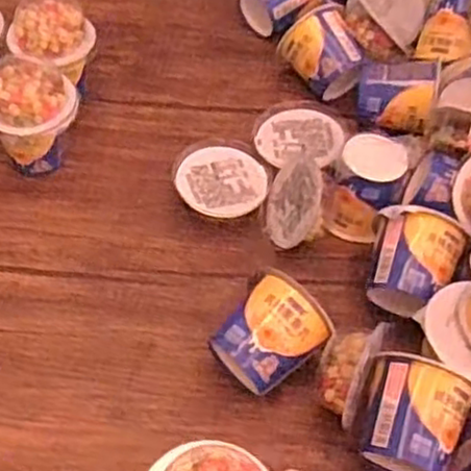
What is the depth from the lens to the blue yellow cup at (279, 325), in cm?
46.7
